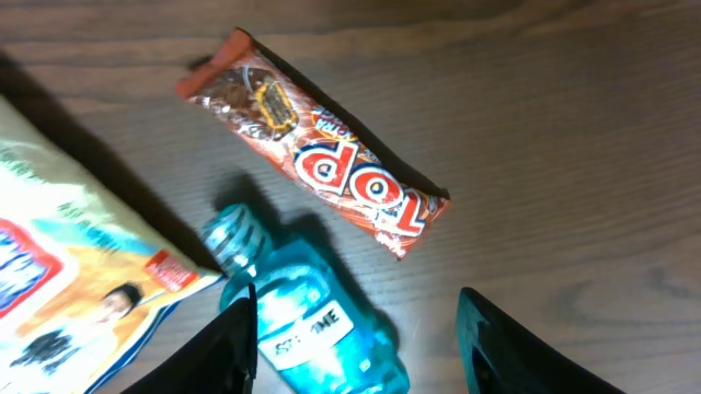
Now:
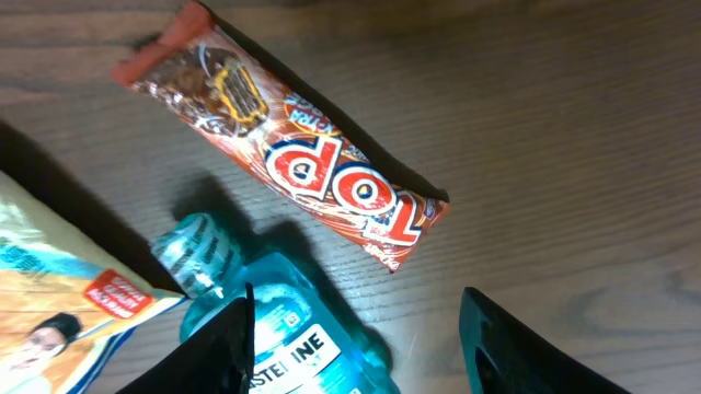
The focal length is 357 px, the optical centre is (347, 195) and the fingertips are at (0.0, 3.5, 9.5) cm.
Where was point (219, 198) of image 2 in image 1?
[253, 193]
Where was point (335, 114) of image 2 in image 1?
[353, 122]
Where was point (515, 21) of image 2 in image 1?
[507, 43]
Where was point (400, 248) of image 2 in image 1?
[406, 239]
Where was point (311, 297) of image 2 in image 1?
[330, 279]
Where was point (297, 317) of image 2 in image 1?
[318, 294]
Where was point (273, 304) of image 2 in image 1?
[297, 282]
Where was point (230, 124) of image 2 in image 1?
[267, 130]
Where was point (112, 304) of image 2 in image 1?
[165, 278]
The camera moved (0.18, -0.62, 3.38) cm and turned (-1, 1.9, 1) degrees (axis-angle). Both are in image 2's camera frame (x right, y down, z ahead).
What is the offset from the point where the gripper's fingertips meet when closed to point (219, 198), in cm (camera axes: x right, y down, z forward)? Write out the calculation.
Same point in image 1: (253, 193)
Lens distortion: small
Corrected for the turn = (253, 193) rotated by (1, -1.9, -1) degrees = (240, 188)
Shift in x = 240 - 219 = 21 px
Pixels from centre = 240 - 347 = -107 px
Depth = (focal length * move right - pixels from centre * move ahead) / shift = (357 * 0.18 - (-107) * 3.38) / 21 = (64.26 - (-361.66)) / 21 = 425.92 / 21 = 20.3 cm
Right of the camera = (x - centre x) * depth / focal length = (219 - 347) * 20.3 / 357 = -7.3 cm
Down from the camera = (y - centre y) * depth / focal length = (198 - 195) * 20.3 / 357 = 0.2 cm
From the fingertips = (right, down, depth) - fingertips = (-7.3, 0.2, 20.3) - (0.0, 3.5, 9.5) = (-7.3, -3.3, 10.8) cm
Would the fingertips close on that exact spot? no
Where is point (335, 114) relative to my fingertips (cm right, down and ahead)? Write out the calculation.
Same point in image 1: (353, 122)
Lens distortion: small
Corrected for the turn = (353, 122) rotated by (1, -1.9, -1) degrees = (340, 115)
Shift in x = 340 - 335 = 5 px, too small to triangulate
Estimated depth ≈ 19.0 cm
Right of the camera = (x - centre x) * depth / focal length = (335 - 347) * 19.0 / 357 = -0.6 cm
Down from the camera = (y - centre y) * depth / focal length = (114 - 195) * 19.0 / 357 = -4.3 cm
From the fingertips = (right, down, depth) - fingertips = (-0.6, -4.3, 19.0) - (0.0, 3.5, 9.5) = (-0.6, -7.8, 9.5) cm
Would the fingertips close on that exact spot? no
